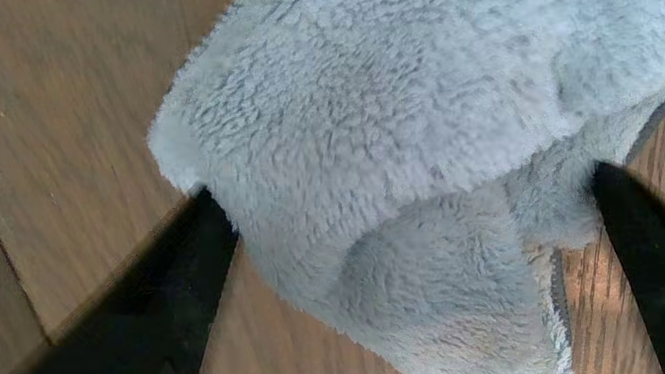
What's the camera depth reading for the surface at (27, 173)?
19.5 cm.
Which is the closer of the two, the surface at (110, 236) or the surface at (91, 69)?
The surface at (91, 69).
What's the distance to the surface at (119, 107) from the camera position?
16.9 cm.
Compare the depth of the surface at (512, 346) and the surface at (55, 124). Which is farther?
The surface at (55, 124).
I'd like to know the distance between the surface at (60, 137) and the surface at (512, 346).
17.0 cm.
Calculate the distance from the surface at (91, 69) to the surface at (119, 107).
1.5 cm.
